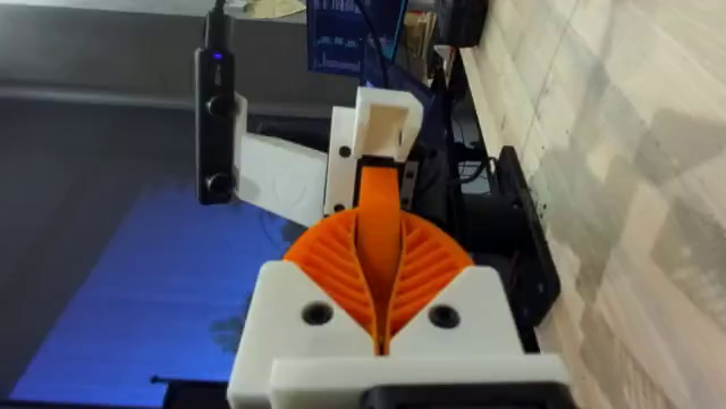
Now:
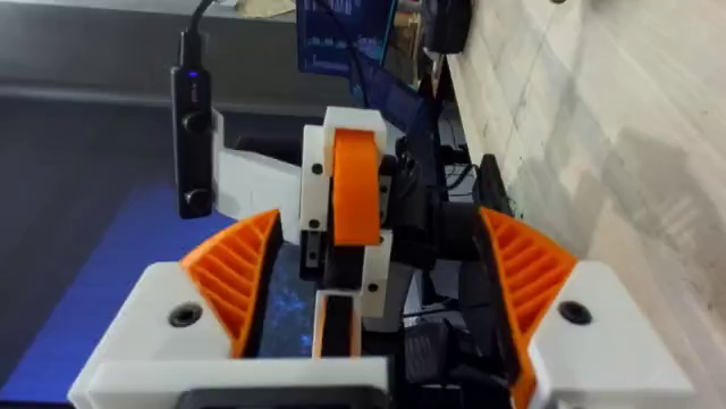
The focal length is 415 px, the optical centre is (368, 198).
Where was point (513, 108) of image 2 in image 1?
[534, 97]
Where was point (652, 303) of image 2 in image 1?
[695, 288]
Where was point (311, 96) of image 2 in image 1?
[318, 95]
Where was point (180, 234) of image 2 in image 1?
[187, 235]
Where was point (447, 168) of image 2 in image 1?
[459, 165]
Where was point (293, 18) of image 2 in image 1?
[302, 19]
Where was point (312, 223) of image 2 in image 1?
[337, 208]
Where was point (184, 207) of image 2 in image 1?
[204, 193]
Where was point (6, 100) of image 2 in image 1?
[18, 102]
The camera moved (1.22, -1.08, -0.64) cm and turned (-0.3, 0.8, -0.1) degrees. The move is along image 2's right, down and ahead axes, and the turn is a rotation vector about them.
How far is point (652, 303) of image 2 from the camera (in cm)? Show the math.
In image 1: (695, 288)
Lens distortion: small
Corrected for the turn = (695, 288) rotated by (0.3, -0.8, 0.1) degrees = (685, 285)
Parallax in x = 685 - 652 = 33 px
Pixels from centre = 685 - 368 = 317 px
Depth = (focal length * move right - pixels from centre * move ahead) / parallax = (415 * 1.22 - 317 * (-0.64)) / 33 = (506.3 - (-202.88)) / 33 = 709.18 / 33 = 21.5 cm
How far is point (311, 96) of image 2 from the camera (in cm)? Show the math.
In image 1: (318, 95)
Lens distortion: small
Corrected for the turn = (318, 95) rotated by (0.3, -0.8, 0.1) degrees = (312, 92)
Parallax in y = 92 - 96 = -4 px, too small to triangulate
Estimated depth ~ 218.1 cm
